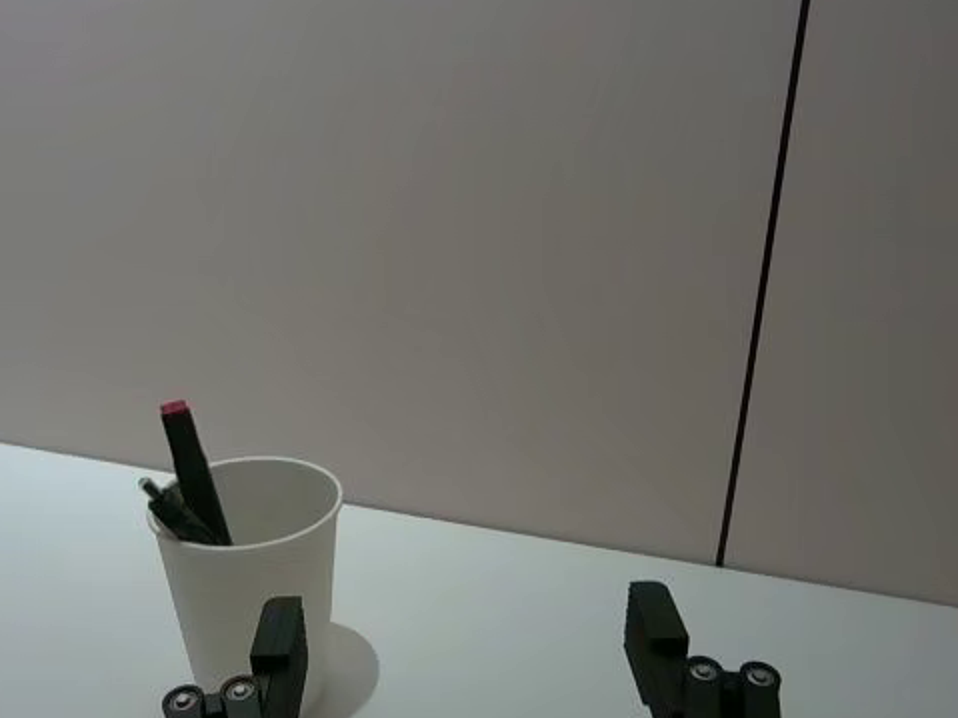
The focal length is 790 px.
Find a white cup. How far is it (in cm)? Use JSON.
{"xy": [281, 503], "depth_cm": 40.4}
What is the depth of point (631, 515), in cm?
52.8
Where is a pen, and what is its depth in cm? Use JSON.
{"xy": [193, 467], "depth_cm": 37.5}
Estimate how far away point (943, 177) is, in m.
0.41
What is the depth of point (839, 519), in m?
0.48
